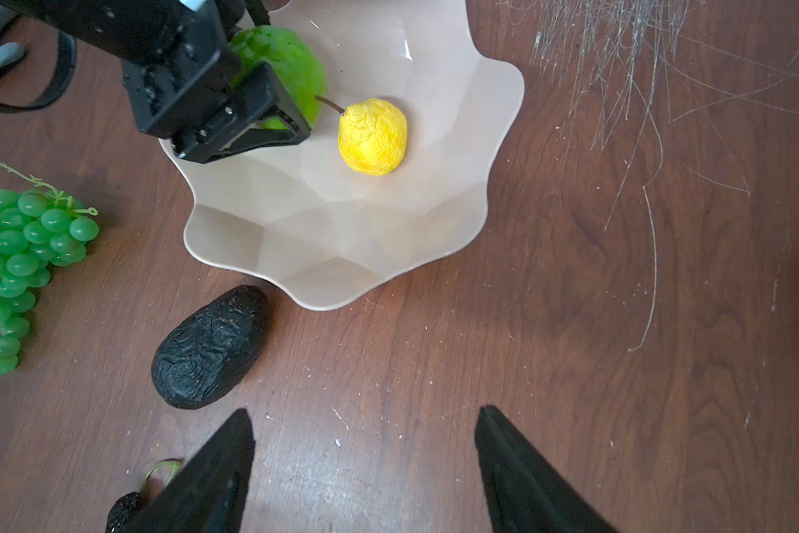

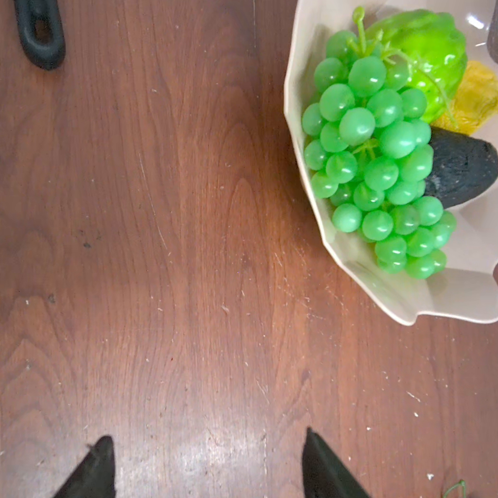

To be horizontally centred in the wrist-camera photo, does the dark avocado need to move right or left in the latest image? left
